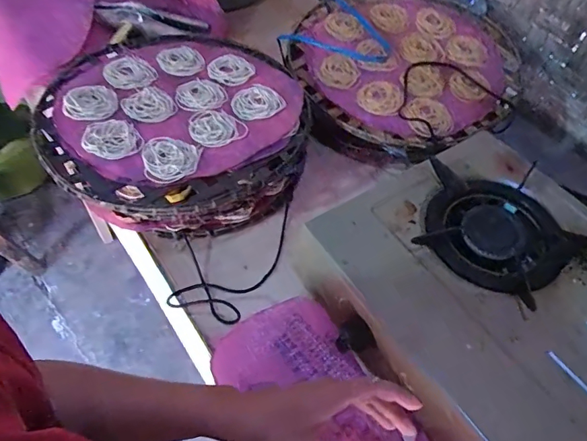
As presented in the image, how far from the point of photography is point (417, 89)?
0.79 metres

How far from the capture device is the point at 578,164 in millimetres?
966

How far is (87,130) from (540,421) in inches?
26.17

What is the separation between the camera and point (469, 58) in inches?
34.34

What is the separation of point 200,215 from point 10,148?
1.45 metres

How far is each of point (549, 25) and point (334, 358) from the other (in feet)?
2.64

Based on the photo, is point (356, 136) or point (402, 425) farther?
point (356, 136)

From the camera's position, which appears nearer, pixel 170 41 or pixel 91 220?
pixel 170 41

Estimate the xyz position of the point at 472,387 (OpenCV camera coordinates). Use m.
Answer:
(0.188, 0.175, 0.488)

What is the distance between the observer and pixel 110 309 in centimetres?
164.2

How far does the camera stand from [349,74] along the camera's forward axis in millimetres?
821

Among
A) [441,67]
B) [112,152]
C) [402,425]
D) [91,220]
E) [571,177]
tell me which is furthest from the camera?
[91,220]

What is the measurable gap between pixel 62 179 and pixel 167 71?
0.919ft

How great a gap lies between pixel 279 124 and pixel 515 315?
41.2 cm

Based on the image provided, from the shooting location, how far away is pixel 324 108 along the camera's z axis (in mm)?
776

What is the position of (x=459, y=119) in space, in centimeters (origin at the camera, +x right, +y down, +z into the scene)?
(27.5, -16.8, 77.2)

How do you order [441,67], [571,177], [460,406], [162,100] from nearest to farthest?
[460,406] → [162,100] → [441,67] → [571,177]

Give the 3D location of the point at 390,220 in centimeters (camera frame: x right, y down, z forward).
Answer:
(12.4, 0.0, 59.0)

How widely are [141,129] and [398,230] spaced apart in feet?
1.33

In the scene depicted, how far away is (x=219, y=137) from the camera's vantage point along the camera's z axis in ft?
2.22

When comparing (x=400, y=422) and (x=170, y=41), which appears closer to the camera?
(x=400, y=422)

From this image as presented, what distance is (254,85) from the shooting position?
2.466 ft

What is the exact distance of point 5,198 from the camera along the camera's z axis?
1921 mm
